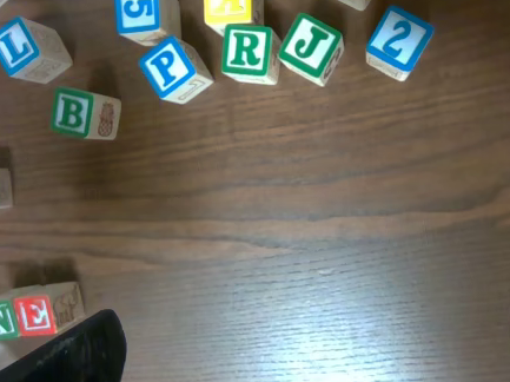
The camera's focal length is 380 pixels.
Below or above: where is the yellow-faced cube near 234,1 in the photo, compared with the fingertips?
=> Above.
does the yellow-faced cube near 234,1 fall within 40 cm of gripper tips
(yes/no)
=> Yes.
